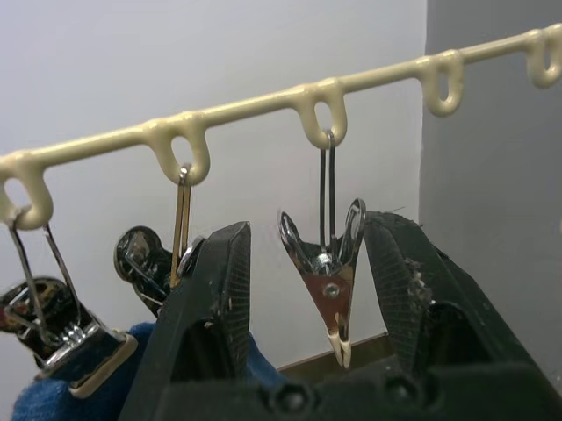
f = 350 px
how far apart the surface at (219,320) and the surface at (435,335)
About 4.2 centimeters apart.
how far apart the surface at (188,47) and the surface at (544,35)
About 62.8 centimeters apart.
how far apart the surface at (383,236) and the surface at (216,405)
About 5.6 centimeters apart.
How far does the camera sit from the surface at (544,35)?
Depth: 13.4 centimeters.
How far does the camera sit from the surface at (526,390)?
That's 5.1 centimeters.
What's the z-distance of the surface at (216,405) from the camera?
Approximately 5.2 centimeters.
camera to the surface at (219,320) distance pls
It's about 6.6 centimeters away.
